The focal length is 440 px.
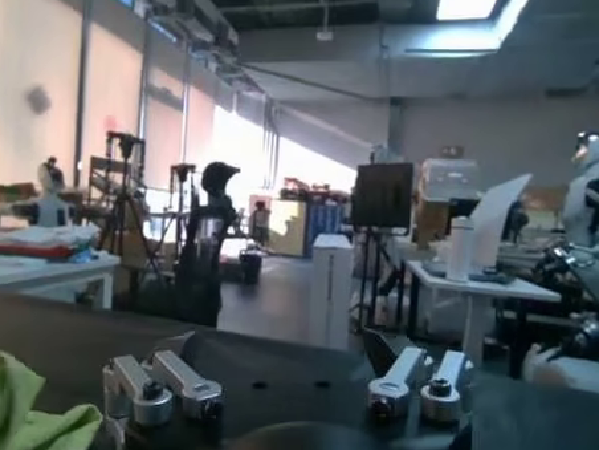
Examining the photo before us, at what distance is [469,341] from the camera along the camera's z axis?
1420 mm

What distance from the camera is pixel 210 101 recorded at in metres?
7.739

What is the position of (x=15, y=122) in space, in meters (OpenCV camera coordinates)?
(-2.900, -1.044, 4.212)

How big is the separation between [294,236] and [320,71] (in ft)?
8.893

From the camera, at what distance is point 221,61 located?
7440mm

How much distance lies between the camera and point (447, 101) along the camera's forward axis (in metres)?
7.351

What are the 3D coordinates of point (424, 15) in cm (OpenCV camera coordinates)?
(167.4, -282.7, 612.6)

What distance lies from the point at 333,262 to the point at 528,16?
5.077 m

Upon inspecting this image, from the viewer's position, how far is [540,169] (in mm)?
7151

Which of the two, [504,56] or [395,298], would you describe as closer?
[395,298]

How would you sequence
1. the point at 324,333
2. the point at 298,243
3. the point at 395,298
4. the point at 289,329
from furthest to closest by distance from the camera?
the point at 298,243, the point at 395,298, the point at 289,329, the point at 324,333

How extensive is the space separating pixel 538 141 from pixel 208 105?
5421 mm

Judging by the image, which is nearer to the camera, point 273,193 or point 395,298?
point 395,298

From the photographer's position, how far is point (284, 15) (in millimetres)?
6528

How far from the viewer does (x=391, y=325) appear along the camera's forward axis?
142.06 inches

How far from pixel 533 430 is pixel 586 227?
2462mm

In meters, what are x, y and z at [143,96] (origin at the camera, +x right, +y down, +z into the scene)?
(-2.278, -1.873, 6.226)

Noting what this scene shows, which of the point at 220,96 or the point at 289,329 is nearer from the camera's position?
the point at 289,329

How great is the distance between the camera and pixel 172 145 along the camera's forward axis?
6.920 m

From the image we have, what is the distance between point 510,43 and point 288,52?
3.085 m

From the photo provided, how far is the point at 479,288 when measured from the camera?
4.229ft

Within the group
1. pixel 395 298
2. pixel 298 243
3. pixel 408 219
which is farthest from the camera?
pixel 298 243

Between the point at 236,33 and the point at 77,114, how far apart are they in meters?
3.189
